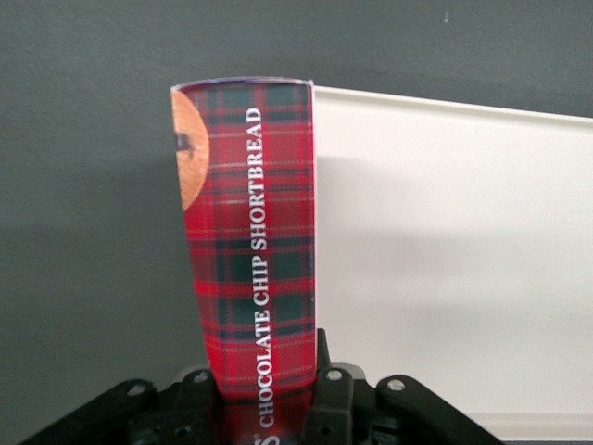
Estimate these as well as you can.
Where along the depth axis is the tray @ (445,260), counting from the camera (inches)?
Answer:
The depth is 11.2 in.
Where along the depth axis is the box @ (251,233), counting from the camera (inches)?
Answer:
The depth is 3.8 in.
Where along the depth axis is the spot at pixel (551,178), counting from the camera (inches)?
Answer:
The depth is 11.1 in.
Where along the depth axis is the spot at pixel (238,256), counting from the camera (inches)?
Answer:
The depth is 3.9 in.
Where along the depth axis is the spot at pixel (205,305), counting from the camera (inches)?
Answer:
The depth is 4.1 in.
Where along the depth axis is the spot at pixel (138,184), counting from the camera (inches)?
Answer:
The depth is 9.8 in.
